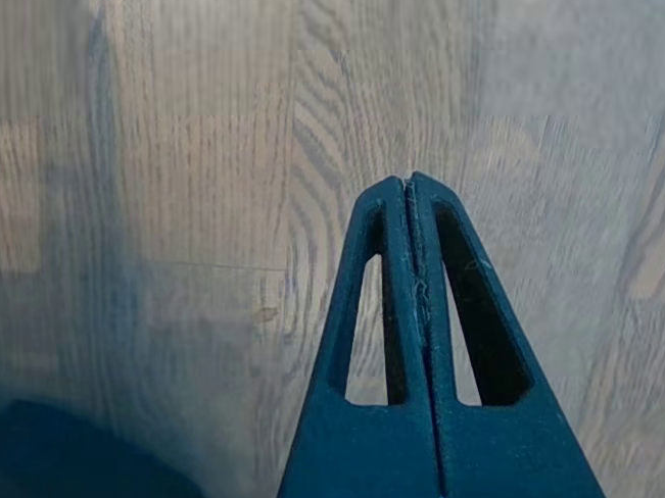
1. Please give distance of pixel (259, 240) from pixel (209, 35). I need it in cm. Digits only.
14.8
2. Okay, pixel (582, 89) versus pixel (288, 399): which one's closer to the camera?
pixel (582, 89)
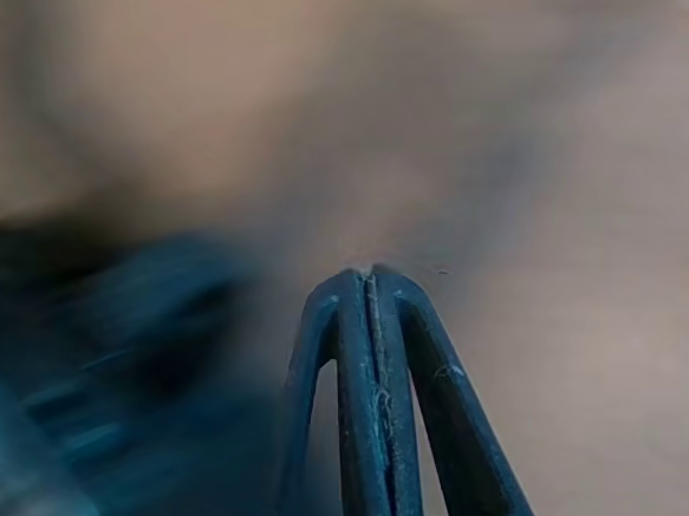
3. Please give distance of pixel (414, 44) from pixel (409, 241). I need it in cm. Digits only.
12.1
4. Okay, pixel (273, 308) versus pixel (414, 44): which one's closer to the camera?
pixel (414, 44)
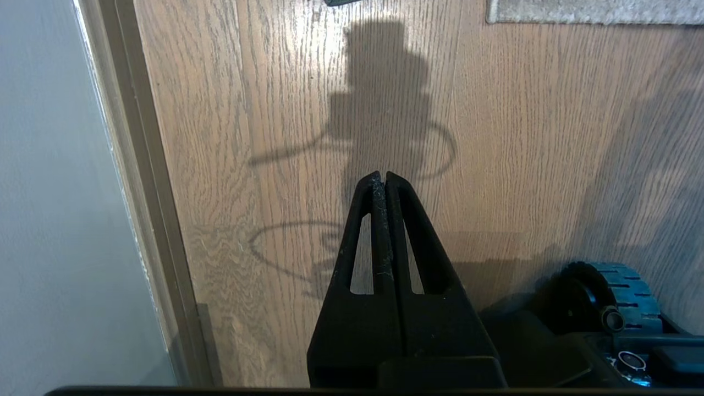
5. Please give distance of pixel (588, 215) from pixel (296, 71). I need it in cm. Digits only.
44.2
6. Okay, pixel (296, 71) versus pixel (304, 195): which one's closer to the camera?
pixel (296, 71)
